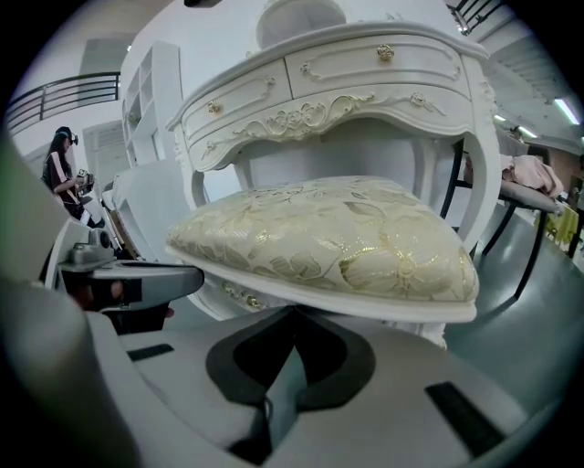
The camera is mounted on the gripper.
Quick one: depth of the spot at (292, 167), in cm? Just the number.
65.3
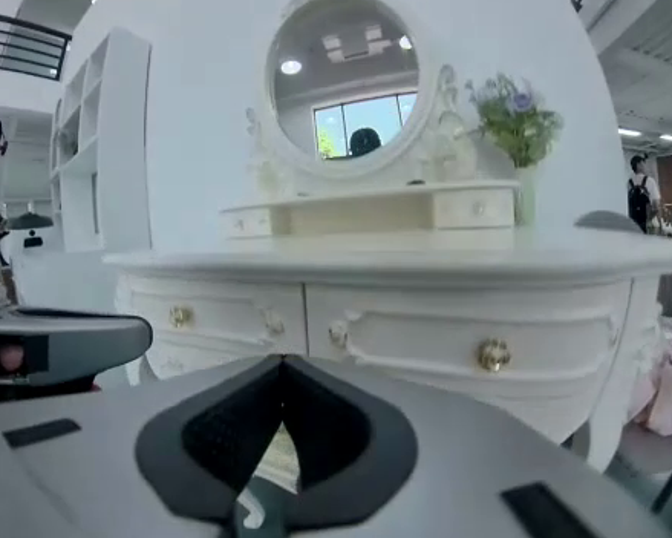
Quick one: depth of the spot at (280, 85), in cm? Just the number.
62.1
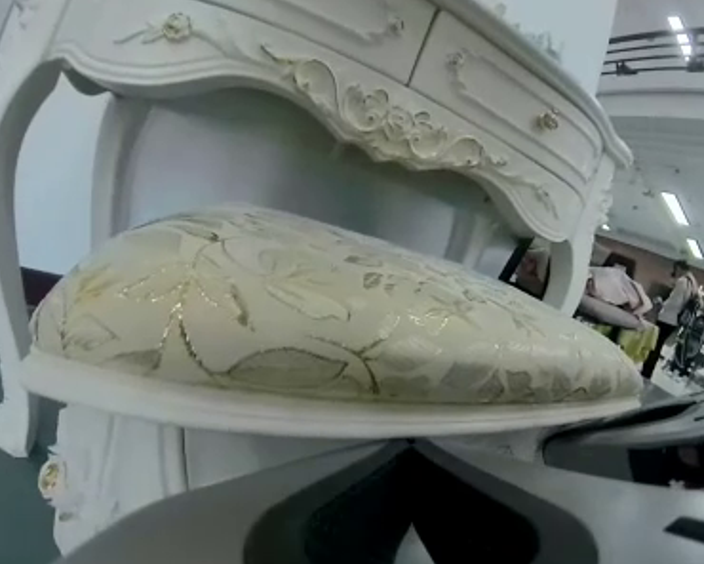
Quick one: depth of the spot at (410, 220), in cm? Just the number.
76.8
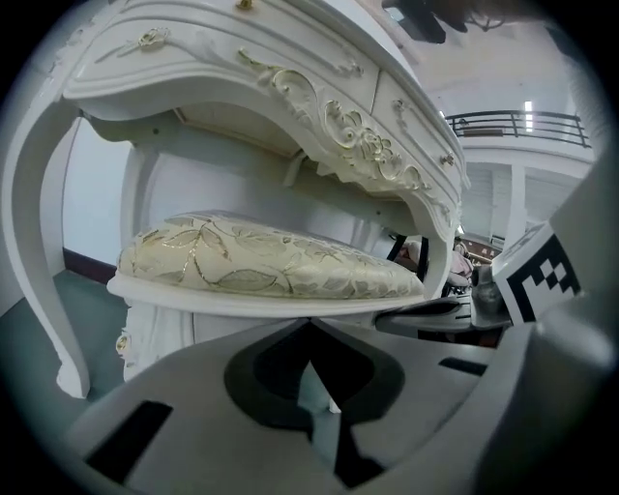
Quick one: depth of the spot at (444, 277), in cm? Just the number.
36.4
